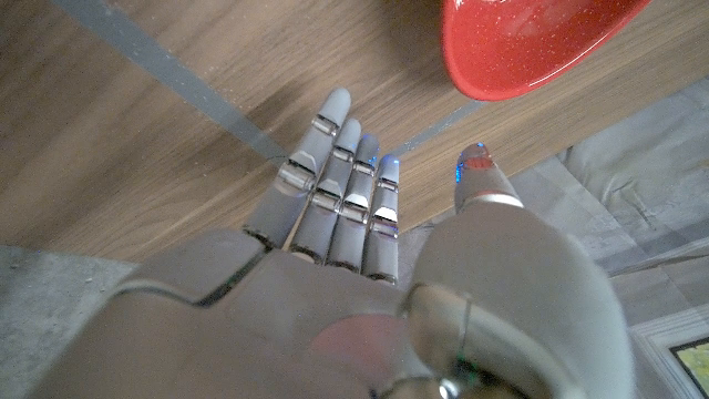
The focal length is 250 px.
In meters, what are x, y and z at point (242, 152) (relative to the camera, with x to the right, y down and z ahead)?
(-0.100, -0.044, 0.210)

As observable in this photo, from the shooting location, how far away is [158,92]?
0.501 ft

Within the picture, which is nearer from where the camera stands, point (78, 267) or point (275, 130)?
point (275, 130)

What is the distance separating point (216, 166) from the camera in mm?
213

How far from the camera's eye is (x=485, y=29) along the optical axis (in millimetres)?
177

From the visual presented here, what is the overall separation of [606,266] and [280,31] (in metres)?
0.505

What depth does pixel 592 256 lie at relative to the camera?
380 mm

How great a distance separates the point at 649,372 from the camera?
0.320m

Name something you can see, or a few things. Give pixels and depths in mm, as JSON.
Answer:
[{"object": "bowl", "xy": [532, 44], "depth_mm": 184}]

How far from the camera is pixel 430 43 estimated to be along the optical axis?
19.0 centimetres

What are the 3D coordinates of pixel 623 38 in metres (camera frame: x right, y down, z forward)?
(0.281, -0.167, 0.262)

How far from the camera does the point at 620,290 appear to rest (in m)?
0.354

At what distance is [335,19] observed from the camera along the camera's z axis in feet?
0.505

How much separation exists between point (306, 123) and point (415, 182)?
19.9 centimetres

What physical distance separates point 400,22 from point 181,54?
13.9 centimetres

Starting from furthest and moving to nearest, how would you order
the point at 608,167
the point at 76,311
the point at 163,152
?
the point at 608,167, the point at 76,311, the point at 163,152

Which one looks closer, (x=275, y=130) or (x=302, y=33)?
(x=302, y=33)

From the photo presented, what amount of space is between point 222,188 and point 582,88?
0.438 meters
